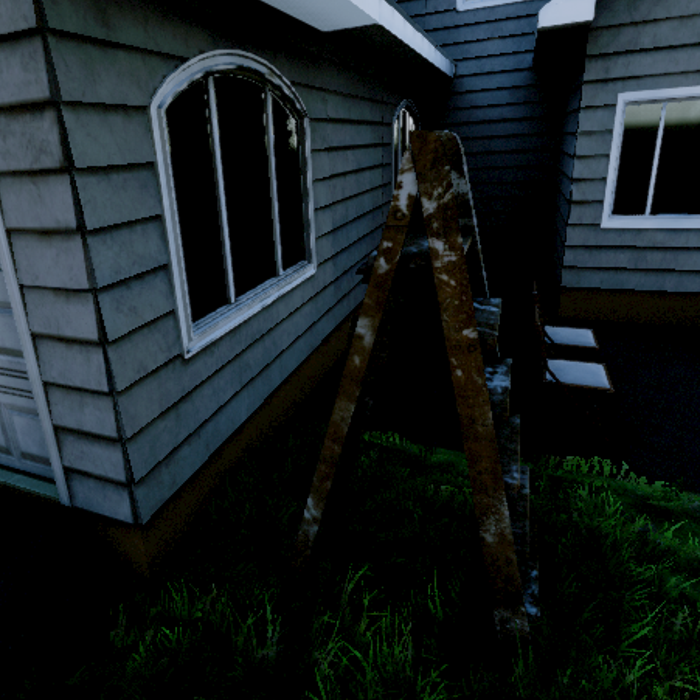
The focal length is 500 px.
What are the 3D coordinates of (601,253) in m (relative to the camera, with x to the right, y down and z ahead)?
(2.84, -1.14, 5.99)

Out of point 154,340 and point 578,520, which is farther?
point 578,520

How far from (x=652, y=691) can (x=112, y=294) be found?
2.70 m

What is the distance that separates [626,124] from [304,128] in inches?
146

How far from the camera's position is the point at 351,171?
516 cm

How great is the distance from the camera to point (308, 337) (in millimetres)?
4439

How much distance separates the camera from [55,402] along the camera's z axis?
235cm

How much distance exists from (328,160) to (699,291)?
4349mm

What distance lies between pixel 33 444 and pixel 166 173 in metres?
1.76

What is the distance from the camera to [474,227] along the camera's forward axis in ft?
7.52

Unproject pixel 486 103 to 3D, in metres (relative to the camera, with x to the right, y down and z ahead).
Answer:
(2.24, -4.15, 8.29)

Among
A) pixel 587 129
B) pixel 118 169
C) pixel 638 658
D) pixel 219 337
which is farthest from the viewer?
pixel 587 129

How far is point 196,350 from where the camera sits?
2.75 metres

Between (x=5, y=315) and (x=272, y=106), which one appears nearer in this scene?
(x=5, y=315)

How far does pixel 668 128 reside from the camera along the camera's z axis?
539 centimetres

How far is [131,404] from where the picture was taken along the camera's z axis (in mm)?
2317

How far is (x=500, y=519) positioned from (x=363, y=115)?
459 cm

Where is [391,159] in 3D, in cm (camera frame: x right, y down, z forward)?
(55, -263, 671)

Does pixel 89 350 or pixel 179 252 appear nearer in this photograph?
pixel 89 350

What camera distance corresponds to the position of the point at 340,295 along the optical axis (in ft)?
17.0

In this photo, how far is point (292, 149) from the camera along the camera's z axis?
3840 millimetres

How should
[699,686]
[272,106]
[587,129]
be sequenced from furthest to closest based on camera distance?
[587,129] > [272,106] > [699,686]

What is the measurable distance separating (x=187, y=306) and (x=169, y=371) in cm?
36
